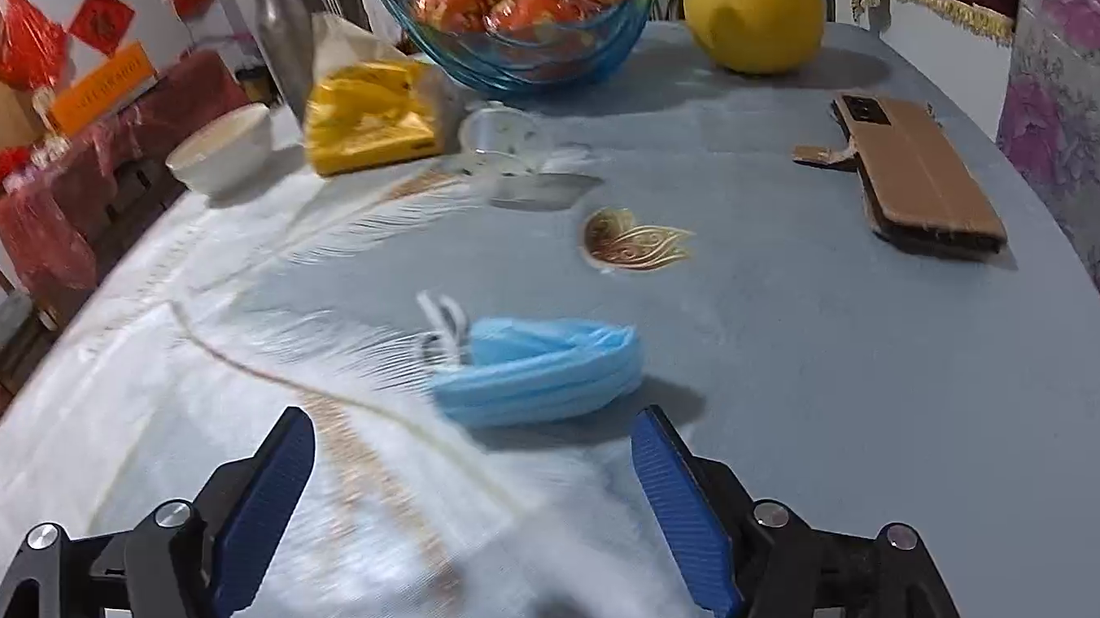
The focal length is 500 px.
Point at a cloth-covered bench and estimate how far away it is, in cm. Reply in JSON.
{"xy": [838, 378], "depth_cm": 14.5}
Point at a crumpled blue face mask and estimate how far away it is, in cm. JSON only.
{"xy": [537, 372], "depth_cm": 15.0}
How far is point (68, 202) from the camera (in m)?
1.109
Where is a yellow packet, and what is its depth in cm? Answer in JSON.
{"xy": [370, 115], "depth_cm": 36.7}
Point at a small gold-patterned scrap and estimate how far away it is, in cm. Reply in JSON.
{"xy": [630, 241], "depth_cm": 23.3}
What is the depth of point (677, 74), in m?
0.368
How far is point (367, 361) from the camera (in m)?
0.223
